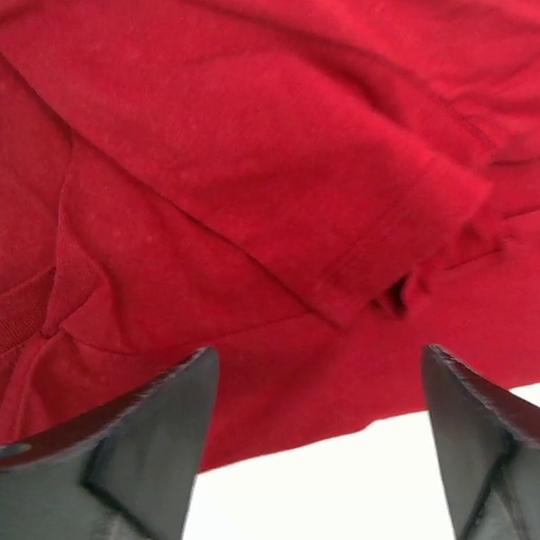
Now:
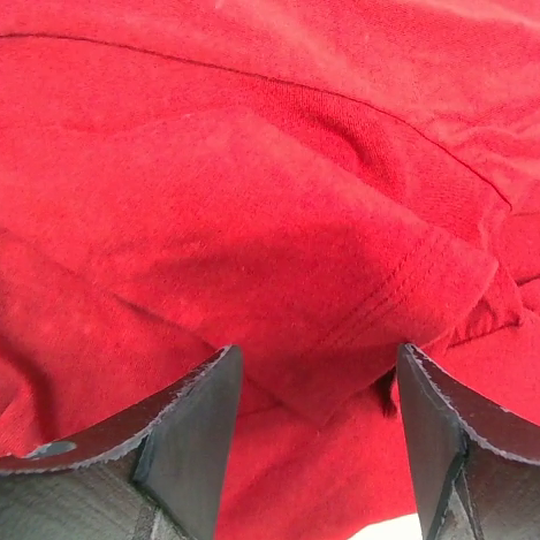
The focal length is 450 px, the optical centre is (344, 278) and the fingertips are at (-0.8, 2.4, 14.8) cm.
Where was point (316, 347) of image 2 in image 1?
[342, 257]
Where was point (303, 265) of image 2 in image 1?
[336, 182]
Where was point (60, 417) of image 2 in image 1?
[128, 312]
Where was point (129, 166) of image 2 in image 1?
[202, 92]
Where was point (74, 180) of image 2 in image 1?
[153, 103]
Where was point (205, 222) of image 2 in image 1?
[259, 143]
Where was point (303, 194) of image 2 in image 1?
[340, 120]
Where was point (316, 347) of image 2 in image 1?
[341, 257]
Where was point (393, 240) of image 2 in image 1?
[410, 160]
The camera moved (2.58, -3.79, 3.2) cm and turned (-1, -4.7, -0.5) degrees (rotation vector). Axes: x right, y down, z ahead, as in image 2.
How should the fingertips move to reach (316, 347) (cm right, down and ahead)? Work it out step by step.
Match in image 1: (342, 257)
Lens distortion: small
With the camera's turn undone = (342, 257) rotated by (1, 4.7, 0.5) degrees = (379, 249)
Parallax in y = 249 - 347 = -98 px
Pixels from centre = 249 - 278 = -29 px
Depth = (focal length * move down - pixels from centre * move ahead) / parallax = (450 * (-3.79) - (-29) * 3.2) / (-98) = (-1705.5 - (-92.8)) / (-98) = -1612.7 / (-98) = 16.5 cm
Right of the camera = (x - centre x) * depth / focal length = (316 - 344) * 16.5 / 450 = -1.0 cm
Down from the camera = (y - centre y) * depth / focal length = (347 - 278) * 16.5 / 450 = 2.5 cm
From the fingertips = (right, down, depth) - fingertips = (-1.0, 2.5, 16.5) - (-0.8, 2.4, 14.8) = (-0.2, 0.1, 1.7) cm
Between the fingers? maybe
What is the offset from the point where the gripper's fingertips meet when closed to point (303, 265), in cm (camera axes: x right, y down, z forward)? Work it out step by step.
Match in image 1: (336, 182)
Lens distortion: small
With the camera's turn undone = (336, 182) rotated by (1, 4.7, 0.5) degrees = (374, 174)
Parallax in y = 174 - 265 = -91 px
Pixels from centre = 174 - 278 = -104 px
Depth = (focal length * move down - pixels from centre * move ahead) / parallax = (450 * (-3.79) - (-104) * 3.2) / (-91) = (-1705.5 - (-332.8)) / (-91) = -1372.7 / (-91) = 15.1 cm
Right of the camera = (x - centre x) * depth / focal length = (303 - 344) * 15.1 / 450 = -1.4 cm
Down from the camera = (y - centre y) * depth / focal length = (265 - 278) * 15.1 / 450 = -0.4 cm
From the fingertips = (right, down, depth) - fingertips = (-1.4, -0.4, 15.1) - (-0.8, 2.4, 14.8) = (-0.6, -2.8, 0.3) cm
Between the fingers? no
